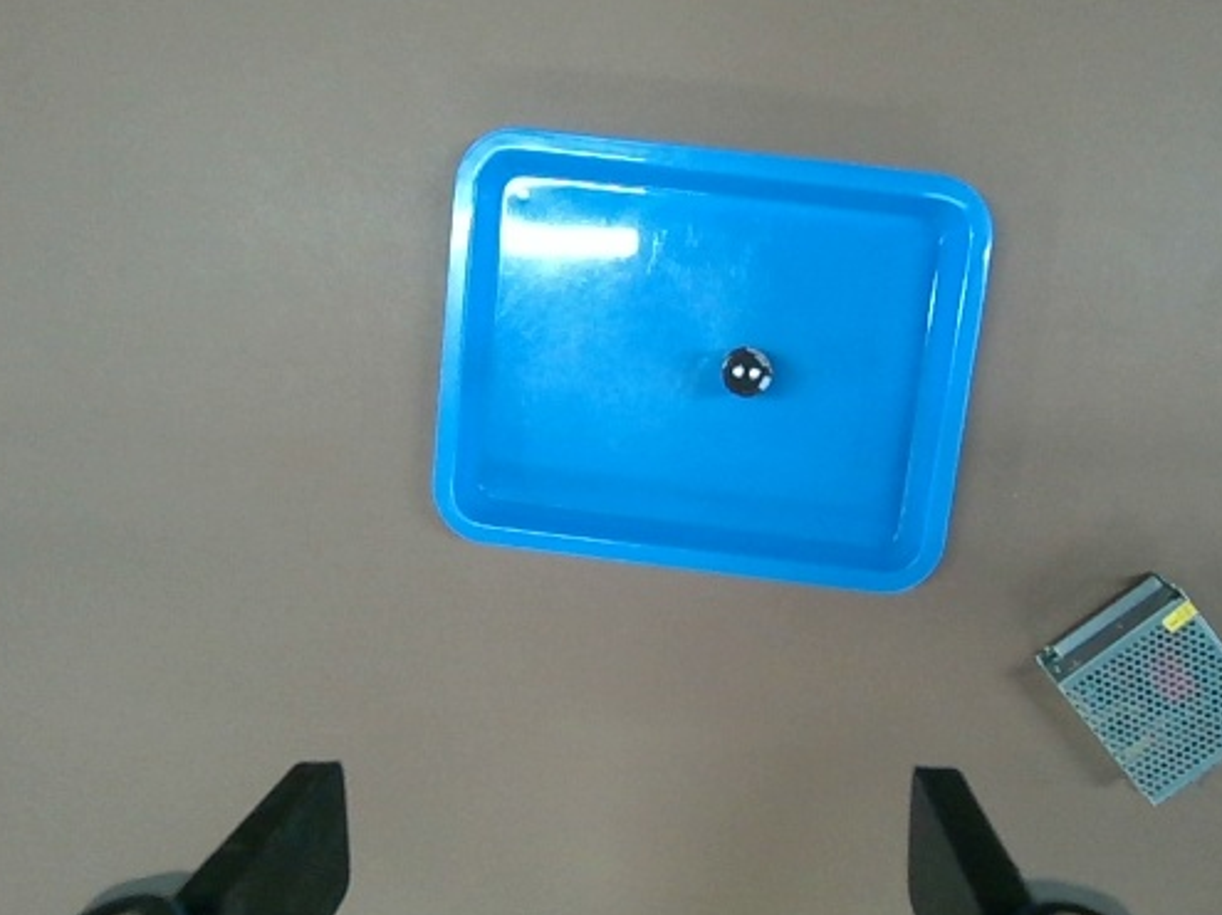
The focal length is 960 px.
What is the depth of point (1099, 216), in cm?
61.1
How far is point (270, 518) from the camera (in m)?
0.660
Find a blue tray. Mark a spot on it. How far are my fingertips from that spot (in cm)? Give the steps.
Where the fingertips would meet: pixel (627, 820), depth ≈ 16.4 cm
Blue tray: pixel (711, 349), depth ≈ 63.1 cm
Ahead = object depth - fingertip depth = 63.1 - 16.4 = 46.7 cm
Right of the fingertips ≈ 2.6 cm
Down from the fingertips ≈ -13.3 cm
Distance = sqrt(ahead^2 + right^2 + down^2) = sqrt(46.7^2 + 2.6^2 + (-13.3)^2) = 48.6 cm
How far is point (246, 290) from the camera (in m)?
0.636
